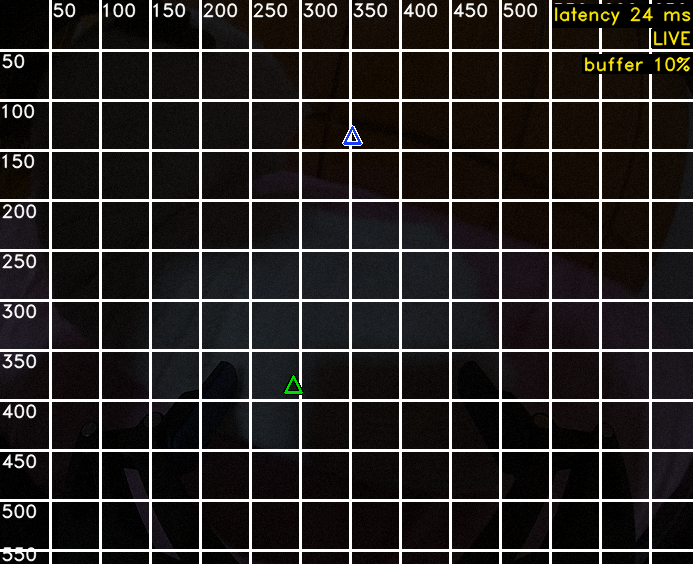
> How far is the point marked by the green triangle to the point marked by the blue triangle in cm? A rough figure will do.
47 cm
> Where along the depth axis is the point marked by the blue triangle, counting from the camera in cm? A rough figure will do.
44 cm
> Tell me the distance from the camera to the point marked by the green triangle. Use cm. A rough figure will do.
11 cm
